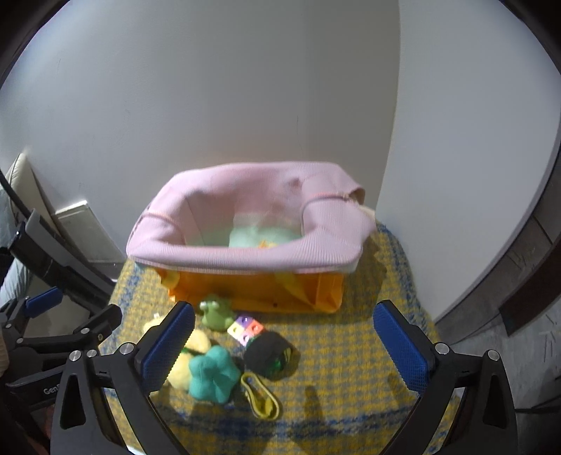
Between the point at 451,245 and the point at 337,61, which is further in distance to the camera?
the point at 337,61

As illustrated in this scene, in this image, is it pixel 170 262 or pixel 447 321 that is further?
pixel 447 321

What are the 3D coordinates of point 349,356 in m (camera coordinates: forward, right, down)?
(0.245, 0.088, 0.157)

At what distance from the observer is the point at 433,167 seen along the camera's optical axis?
0.252m

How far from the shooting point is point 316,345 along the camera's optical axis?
263 mm

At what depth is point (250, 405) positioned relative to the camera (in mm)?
192

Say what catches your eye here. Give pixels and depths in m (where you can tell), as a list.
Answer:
- basket [245, 255]: 0.204 m
- yellow band [263, 395]

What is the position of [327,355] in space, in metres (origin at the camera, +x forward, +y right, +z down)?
(0.250, 0.059, 0.155)

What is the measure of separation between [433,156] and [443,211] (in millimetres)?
83

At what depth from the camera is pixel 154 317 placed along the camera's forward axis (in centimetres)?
29.5

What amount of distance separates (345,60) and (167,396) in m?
0.599

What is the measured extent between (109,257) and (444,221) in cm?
103.4

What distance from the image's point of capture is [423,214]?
0.297 metres

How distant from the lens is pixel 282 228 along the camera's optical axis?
0.362 m

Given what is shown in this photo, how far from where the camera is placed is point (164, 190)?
0.304 metres

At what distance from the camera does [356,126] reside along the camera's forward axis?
1.186ft

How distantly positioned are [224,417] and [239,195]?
0.328m

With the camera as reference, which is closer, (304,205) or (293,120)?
(304,205)
